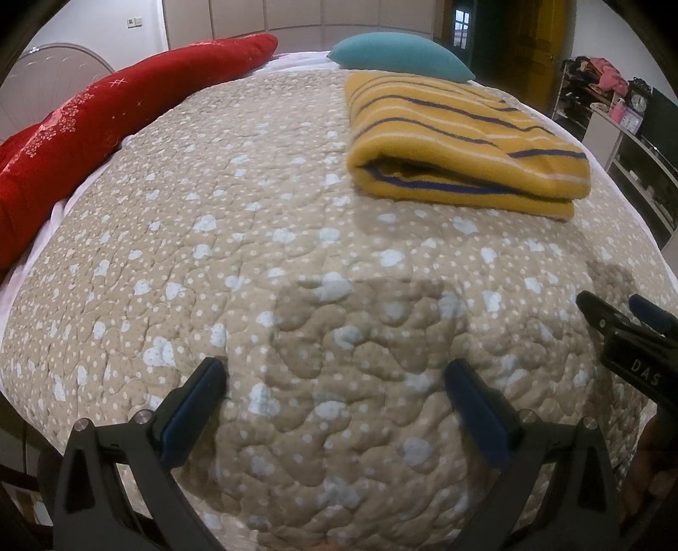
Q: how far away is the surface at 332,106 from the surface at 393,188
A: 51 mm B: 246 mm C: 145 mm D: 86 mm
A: B
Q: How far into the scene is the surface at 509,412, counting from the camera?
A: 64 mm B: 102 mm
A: A
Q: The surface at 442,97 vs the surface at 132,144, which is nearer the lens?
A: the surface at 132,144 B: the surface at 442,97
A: B
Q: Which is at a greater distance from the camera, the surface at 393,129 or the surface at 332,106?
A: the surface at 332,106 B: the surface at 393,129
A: A
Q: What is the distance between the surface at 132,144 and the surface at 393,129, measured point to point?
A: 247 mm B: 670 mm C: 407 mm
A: C
